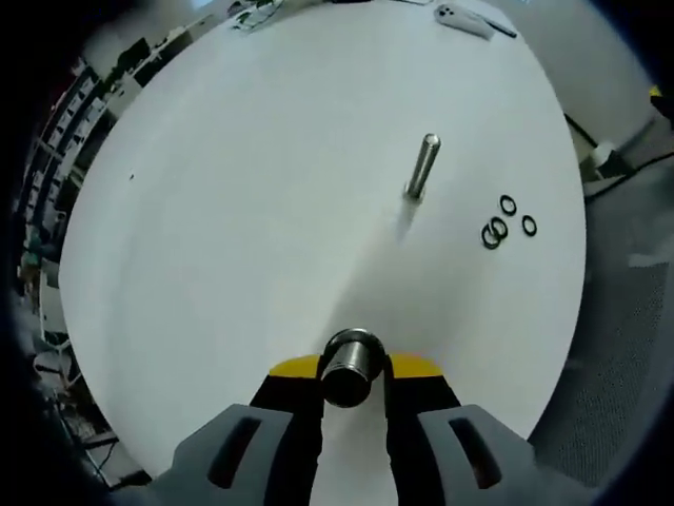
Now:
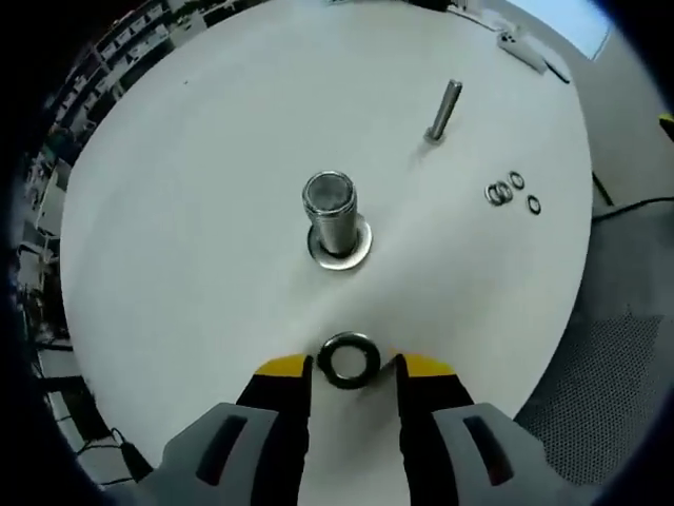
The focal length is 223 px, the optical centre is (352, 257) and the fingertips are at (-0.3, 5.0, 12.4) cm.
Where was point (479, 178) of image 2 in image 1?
[472, 222]
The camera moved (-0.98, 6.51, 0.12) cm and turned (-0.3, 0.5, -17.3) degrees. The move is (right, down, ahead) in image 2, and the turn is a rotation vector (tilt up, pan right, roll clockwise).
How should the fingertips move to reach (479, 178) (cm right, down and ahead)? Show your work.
In image 1: (472, 222)
Lens distortion: too large to triangulate
Depth: about 15.1 cm
Right of the camera: about 10.3 cm
Down from the camera: about -6.3 cm
From the fingertips = (right, down, depth) - fingertips = (10.3, -6.3, 15.1) - (-0.3, 5.0, 12.4) = (10.6, -11.3, 2.7) cm
Is that point where the fingertips would close? no
